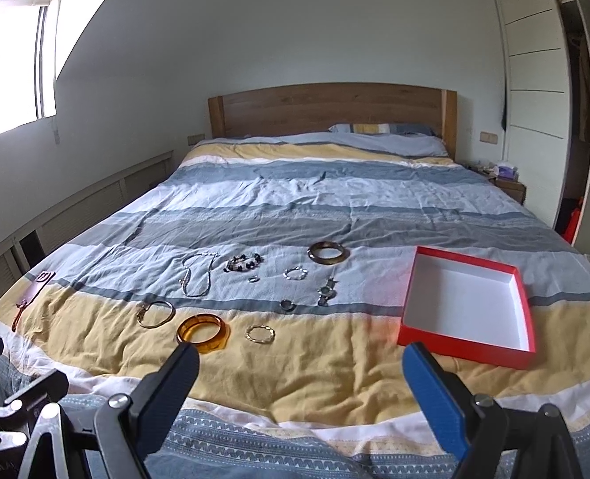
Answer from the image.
measured depth of pixel x=476, y=73 (centimeters) = 143
measured depth of pixel x=405, y=281 (centimeters) = 44
measured depth of pixel x=416, y=167 (centimeters) = 125
